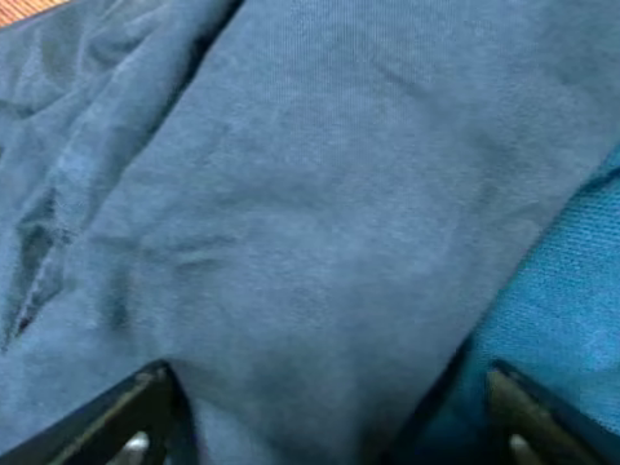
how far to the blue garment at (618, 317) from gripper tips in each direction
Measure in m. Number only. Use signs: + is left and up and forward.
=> -0.06, +0.02, -0.01
